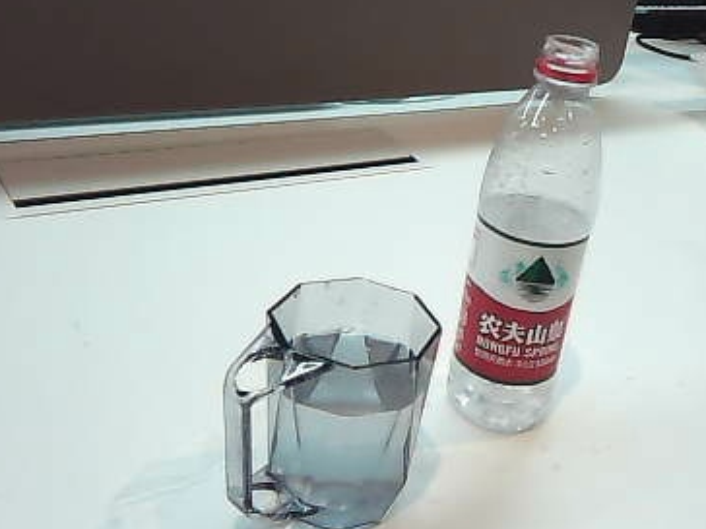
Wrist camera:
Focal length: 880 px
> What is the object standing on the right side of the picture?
A clear plastic water bottle
> Estimate the camera's range to the mug near <328, 404>. Use cm. Roughly is fine.
40
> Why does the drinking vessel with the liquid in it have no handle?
It actually does have a handle, on its left side.
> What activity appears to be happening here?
It looks like water is being poured from a bottle into a mug.
